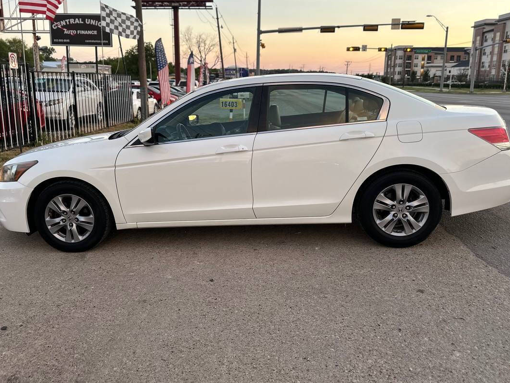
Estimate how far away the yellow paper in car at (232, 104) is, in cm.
427.3
